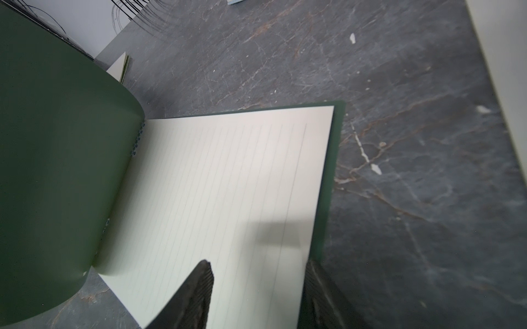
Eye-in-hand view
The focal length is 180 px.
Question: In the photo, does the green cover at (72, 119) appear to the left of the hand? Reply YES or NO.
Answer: YES

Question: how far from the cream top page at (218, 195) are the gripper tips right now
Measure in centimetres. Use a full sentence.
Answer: The distance separating the cream top page at (218, 195) from the fingertips is 6.5 centimeters.

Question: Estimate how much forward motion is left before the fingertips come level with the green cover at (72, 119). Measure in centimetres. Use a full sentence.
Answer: Looking down the gripper's axis, the fingertips are behind the green cover at (72, 119) by 9.8 centimeters.

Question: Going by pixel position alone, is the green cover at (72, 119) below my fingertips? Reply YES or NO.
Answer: NO.

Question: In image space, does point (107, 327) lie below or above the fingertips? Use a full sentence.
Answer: Point (107, 327) appears below the fingertips in the 2D image.

